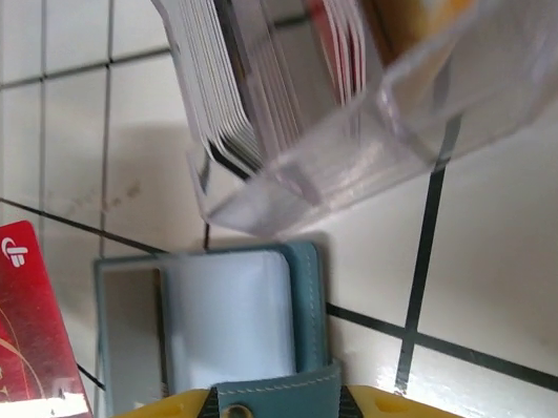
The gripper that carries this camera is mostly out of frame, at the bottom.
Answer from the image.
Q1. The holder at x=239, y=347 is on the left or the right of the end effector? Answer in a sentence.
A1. I'd say left.

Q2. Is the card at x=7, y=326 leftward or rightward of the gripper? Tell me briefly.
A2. Left, I think.

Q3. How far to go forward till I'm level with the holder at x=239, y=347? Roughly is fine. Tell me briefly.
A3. The holder at x=239, y=347: 7 centimeters.

